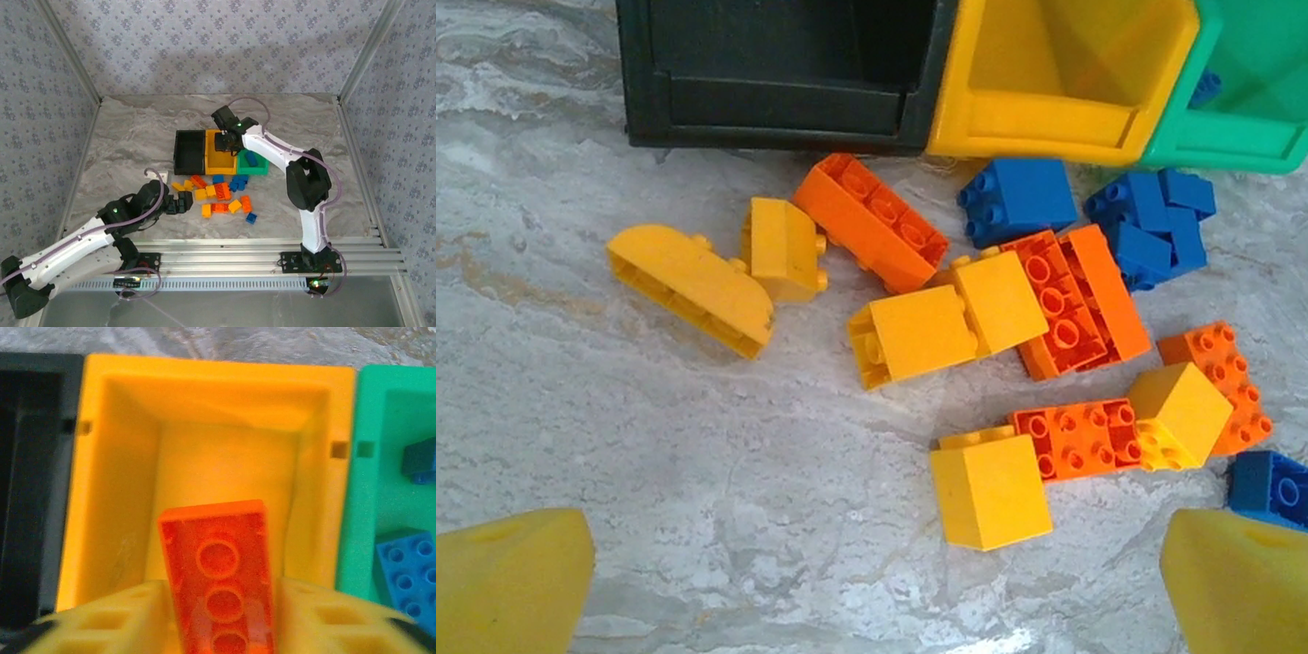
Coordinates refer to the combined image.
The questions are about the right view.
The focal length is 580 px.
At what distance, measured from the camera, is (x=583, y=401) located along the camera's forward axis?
206 mm

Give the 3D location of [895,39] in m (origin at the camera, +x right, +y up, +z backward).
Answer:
(0.010, 0.124, -0.246)

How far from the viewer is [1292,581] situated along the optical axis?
0.066 meters

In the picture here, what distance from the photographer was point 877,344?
227mm

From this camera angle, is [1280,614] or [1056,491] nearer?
[1280,614]

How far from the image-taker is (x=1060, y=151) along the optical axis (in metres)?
0.272

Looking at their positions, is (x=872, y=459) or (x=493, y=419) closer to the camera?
(x=493, y=419)

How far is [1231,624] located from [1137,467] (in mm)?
222

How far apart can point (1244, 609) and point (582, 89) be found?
0.268 meters

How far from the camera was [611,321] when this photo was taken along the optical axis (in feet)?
0.707

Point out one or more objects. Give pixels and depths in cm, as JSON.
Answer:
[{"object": "yellow lego", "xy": [988, 486], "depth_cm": 21.7}, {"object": "black bin", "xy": [773, 48], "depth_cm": 26.6}]

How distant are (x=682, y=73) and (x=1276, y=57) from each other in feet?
1.102

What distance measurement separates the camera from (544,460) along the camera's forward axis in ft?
0.646

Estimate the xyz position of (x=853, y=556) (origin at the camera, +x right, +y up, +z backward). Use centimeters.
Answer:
(-0.8, -9.0, -22.5)

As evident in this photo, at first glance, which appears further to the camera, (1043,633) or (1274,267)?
(1274,267)

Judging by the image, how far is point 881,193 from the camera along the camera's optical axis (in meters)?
0.251

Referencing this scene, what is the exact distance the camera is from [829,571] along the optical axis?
0.723 feet

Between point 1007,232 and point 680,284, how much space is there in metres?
0.147
